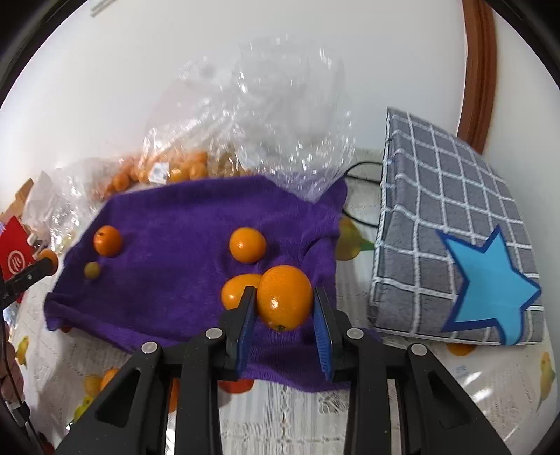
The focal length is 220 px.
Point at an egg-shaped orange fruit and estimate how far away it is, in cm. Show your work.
Location: (247, 244)
Endpoints: (229, 245), (266, 245)
Size in the image = 266 − 229 = 37 px
Physical size ≈ 3.4 cm
Distance from the camera = focal length × physical size / size in the image = 220 × 3.4 / 37 = 20.2 cm
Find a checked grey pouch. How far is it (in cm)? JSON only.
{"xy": [436, 183], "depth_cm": 21.3}
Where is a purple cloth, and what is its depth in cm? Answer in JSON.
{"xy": [158, 291], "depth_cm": 18.7}
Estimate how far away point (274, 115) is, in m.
0.25
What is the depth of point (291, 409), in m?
0.12
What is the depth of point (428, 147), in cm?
23.3
